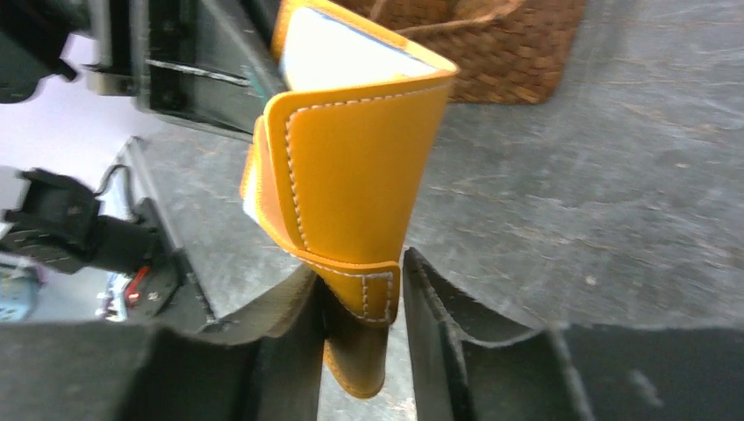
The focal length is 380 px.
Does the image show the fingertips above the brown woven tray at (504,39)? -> no
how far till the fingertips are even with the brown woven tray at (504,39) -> 12.5 centimeters
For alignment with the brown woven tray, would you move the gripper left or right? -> right
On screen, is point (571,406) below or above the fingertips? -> below
